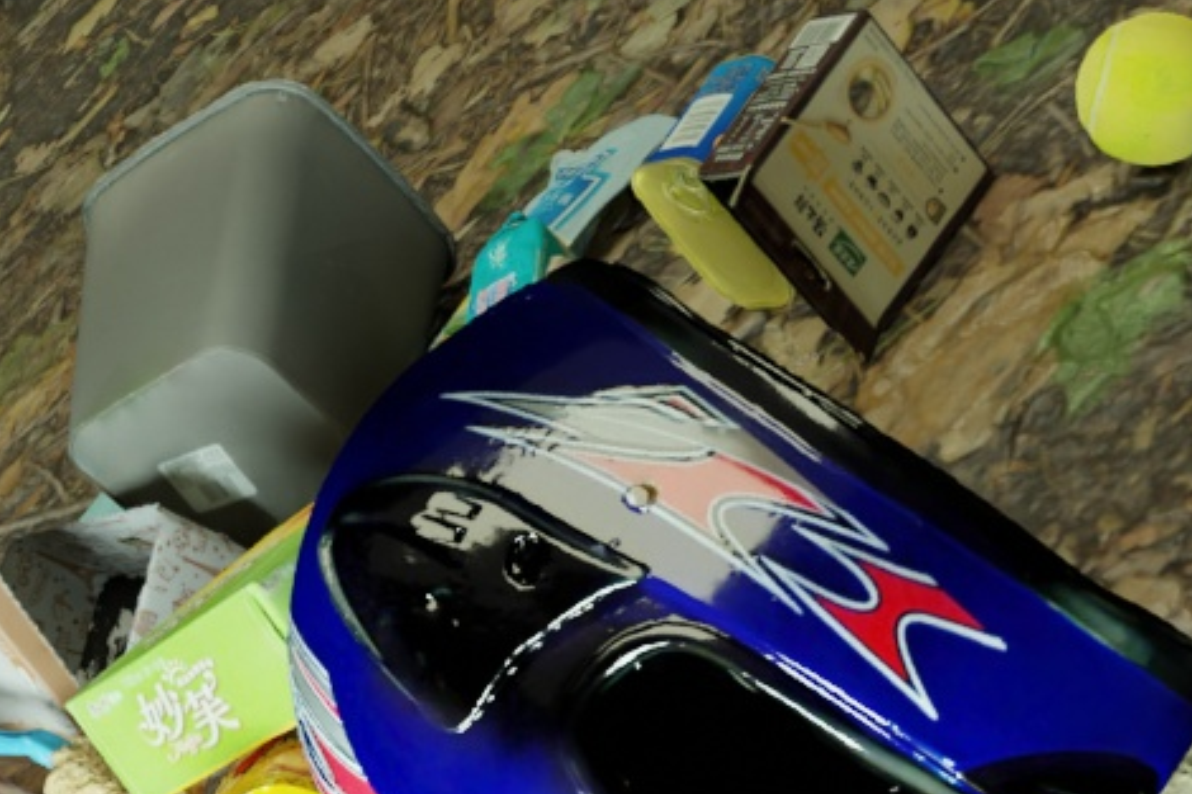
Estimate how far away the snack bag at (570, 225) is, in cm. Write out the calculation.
Edges: (440, 341), (676, 121)
Actual size ≈ 19.2 cm
Apparent size = √((676 - 440)² + (341 - 121)²) = 323 px
Focal length ≈ 2330 px
Distance from the camera = focal length · actual size / apparent size = 2330 · 19.2 / 323 = 138.5 cm
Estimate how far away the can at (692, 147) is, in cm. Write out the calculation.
Edges: (729, 59), (753, 311)
Actual size ≈ 12.9 cm
Apparent size = √((753 - 729)² + (311 - 59)²) = 253 px
Distance from the camera = focal length · actual size / apparent size = 2330 · 12.9 / 253 = 118.8 cm
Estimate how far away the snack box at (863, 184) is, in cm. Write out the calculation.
Edges: (849, 12), (869, 354)
Actual size ≈ 16.2 cm
Apparent size = √((869 - 849)² + (354 - 12)²) = 343 px
Distance from the camera = focal length · actual size / apparent size = 2330 · 16.2 / 343 = 110.0 cm
